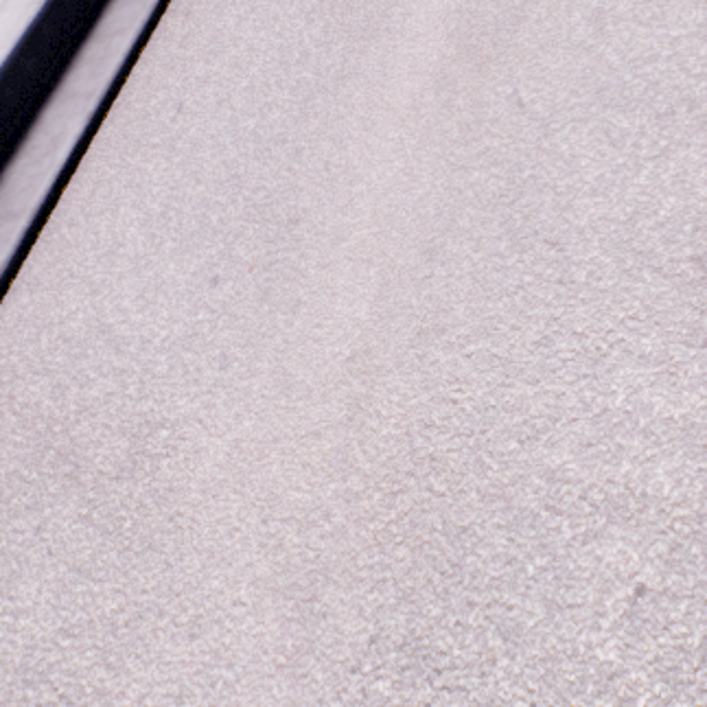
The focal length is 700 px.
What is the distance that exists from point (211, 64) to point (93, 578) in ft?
6.47

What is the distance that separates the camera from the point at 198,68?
2860 mm

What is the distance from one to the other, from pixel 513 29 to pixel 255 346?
1.38m

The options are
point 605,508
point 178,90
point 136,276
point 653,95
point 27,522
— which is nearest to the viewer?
point 605,508

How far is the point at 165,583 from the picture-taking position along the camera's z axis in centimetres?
193

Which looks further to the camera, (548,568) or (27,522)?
(27,522)

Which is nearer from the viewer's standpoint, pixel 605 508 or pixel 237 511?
pixel 605 508

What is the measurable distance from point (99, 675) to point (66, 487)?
53 cm

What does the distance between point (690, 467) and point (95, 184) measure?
2.34 metres

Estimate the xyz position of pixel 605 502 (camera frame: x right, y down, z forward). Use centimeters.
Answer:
(55, 31, 157)

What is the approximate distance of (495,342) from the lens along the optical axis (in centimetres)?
182

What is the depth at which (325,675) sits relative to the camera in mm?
1680

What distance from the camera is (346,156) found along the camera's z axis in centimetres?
231

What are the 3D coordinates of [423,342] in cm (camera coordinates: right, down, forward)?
(19, -4, 191)

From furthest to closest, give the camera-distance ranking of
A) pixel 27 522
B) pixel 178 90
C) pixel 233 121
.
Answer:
pixel 178 90 → pixel 233 121 → pixel 27 522

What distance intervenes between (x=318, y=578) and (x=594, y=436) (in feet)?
2.38

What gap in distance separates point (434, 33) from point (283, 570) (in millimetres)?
1830

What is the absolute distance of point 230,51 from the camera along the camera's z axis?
9.27 ft

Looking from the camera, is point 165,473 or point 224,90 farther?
point 224,90

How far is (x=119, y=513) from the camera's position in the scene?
6.82ft

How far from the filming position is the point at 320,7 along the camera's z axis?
2723 mm

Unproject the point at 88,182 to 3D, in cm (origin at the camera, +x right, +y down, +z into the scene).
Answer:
(-105, -70, 280)

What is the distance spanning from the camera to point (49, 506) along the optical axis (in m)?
2.19
